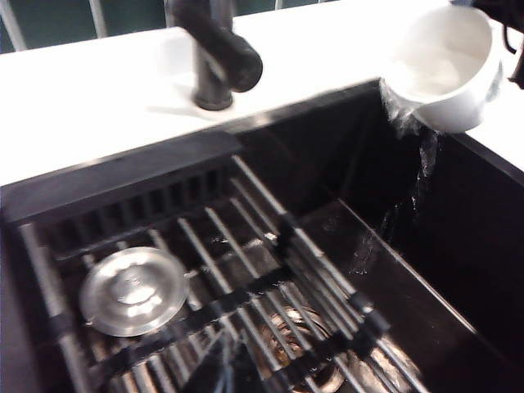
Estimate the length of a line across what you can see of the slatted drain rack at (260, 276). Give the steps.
True size ≈ 19.9 cm
Opposite edges: (66, 360), (338, 271)
Size in the image = √((338 - 66)² + (360 - 271)²) = 286 px
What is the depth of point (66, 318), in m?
0.252
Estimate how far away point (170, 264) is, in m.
0.343
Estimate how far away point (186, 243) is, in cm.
38.9
